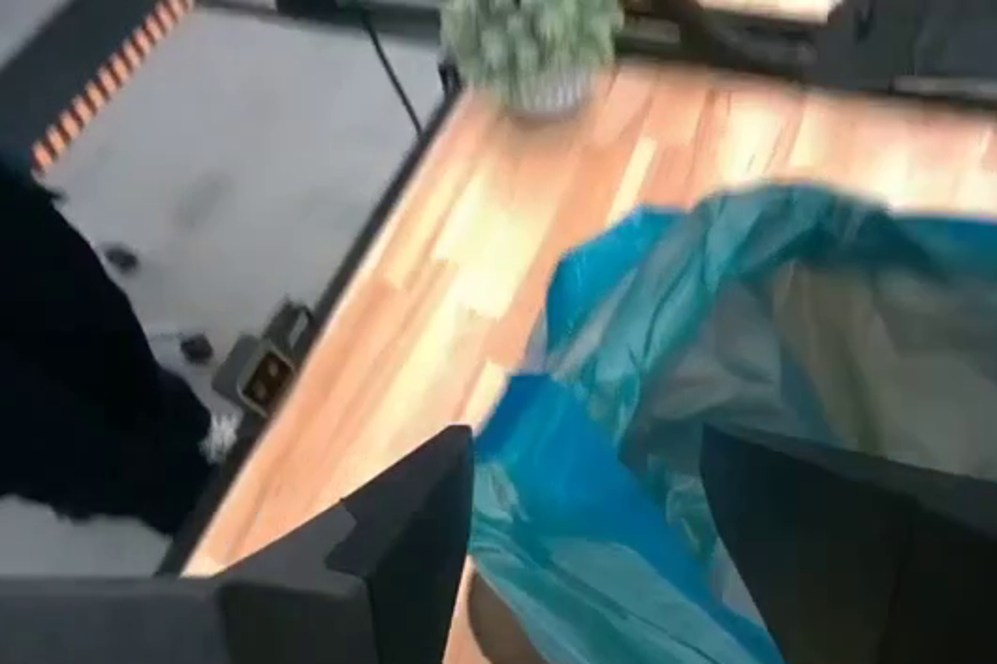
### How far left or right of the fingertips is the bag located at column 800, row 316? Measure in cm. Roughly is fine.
9 cm right.

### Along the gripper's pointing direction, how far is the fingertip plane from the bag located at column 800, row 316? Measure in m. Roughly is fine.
The bag located at column 800, row 316 is 0.12 m ahead.

